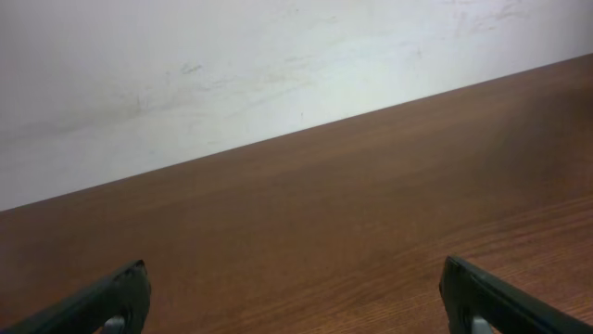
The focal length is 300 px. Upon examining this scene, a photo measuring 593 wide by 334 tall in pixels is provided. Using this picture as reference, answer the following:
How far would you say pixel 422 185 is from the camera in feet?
1.327

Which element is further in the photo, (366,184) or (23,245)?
(23,245)

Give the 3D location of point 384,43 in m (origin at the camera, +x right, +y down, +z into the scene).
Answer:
(0.174, -0.250, 0.601)

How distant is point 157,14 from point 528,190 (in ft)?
1.968

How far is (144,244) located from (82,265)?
0.261ft

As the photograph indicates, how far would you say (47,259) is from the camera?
1.382 ft

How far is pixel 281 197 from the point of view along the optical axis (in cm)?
44.4

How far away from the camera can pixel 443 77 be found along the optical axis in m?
0.663

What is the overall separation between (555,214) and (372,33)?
432mm

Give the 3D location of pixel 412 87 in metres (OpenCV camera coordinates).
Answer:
(0.254, -0.175, 0.658)

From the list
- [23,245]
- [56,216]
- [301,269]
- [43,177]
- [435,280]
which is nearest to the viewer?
[435,280]

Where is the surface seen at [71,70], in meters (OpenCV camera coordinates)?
(-0.383, -0.164, 0.506)

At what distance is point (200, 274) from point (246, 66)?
1.254ft

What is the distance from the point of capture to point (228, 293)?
31.1 cm

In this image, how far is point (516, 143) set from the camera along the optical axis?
447 millimetres

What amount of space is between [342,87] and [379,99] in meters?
0.092

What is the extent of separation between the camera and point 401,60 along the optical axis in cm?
62.6

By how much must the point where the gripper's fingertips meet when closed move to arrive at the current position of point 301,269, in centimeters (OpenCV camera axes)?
(0.6, 7.5, 22.5)

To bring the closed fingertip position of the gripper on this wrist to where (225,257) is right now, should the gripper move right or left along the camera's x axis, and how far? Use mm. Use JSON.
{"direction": "left", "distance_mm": 84}

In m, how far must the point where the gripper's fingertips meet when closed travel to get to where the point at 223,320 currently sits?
0.230

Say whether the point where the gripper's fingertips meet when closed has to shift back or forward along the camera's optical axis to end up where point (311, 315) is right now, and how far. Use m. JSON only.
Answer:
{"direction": "forward", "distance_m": 0.176}

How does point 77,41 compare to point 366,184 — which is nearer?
point 366,184

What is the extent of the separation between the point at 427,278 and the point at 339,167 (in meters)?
0.236

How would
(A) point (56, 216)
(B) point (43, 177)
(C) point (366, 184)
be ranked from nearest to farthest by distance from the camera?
(C) point (366, 184) → (A) point (56, 216) → (B) point (43, 177)

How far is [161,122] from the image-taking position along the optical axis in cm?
57.6

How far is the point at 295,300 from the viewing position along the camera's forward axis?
0.289 meters
